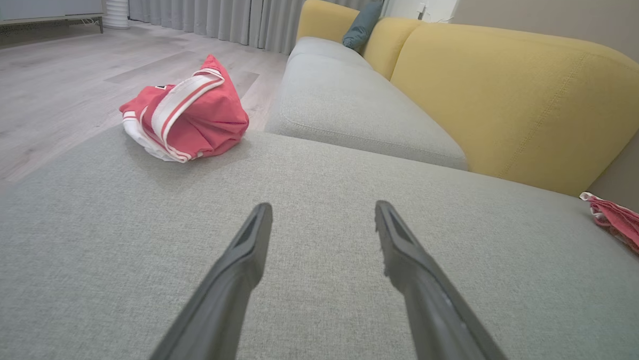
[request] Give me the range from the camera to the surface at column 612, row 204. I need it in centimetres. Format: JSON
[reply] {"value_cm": 41.6}
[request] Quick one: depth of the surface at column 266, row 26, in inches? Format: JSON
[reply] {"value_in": 133.1}
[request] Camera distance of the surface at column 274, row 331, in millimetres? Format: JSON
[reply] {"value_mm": 181}
